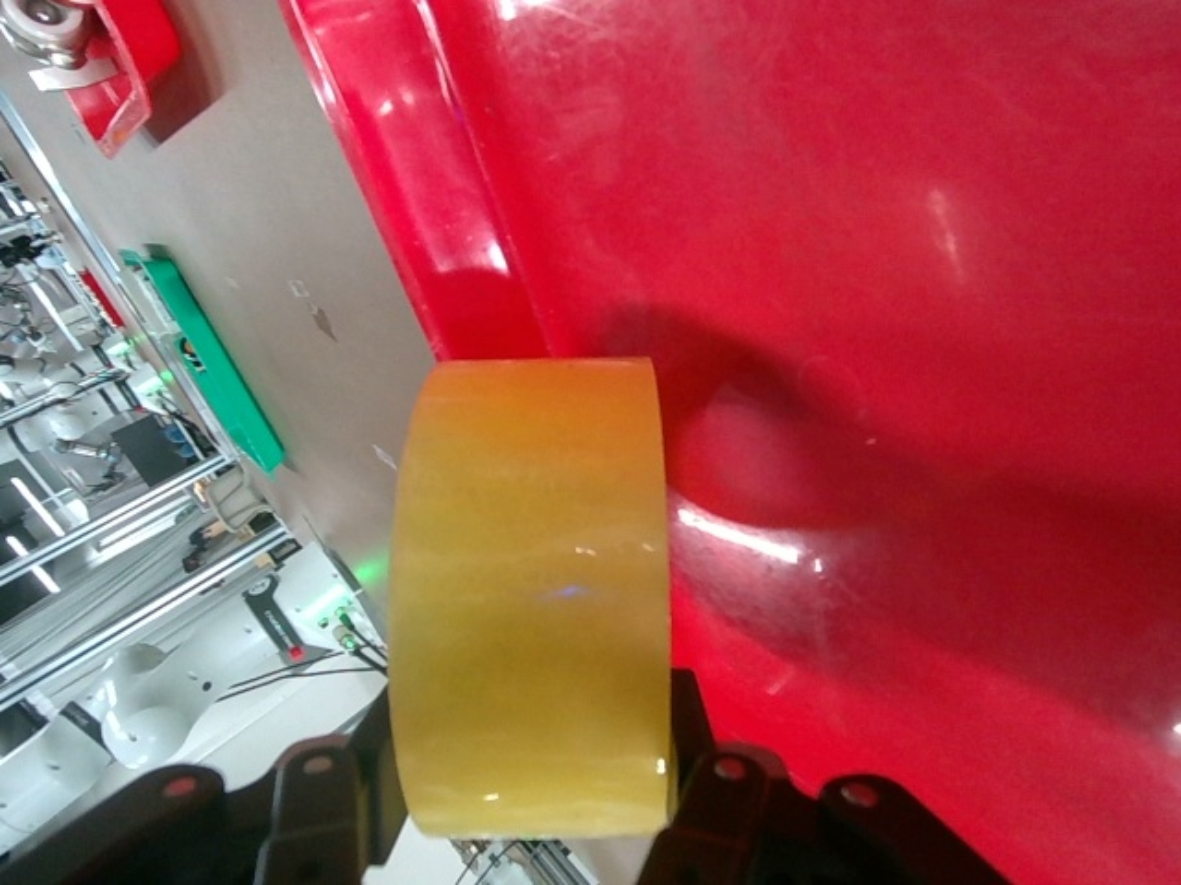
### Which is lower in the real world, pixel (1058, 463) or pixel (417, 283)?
pixel (1058, 463)

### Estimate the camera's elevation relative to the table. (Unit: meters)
around 0.112 m

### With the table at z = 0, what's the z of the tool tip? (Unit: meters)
around 0.078 m

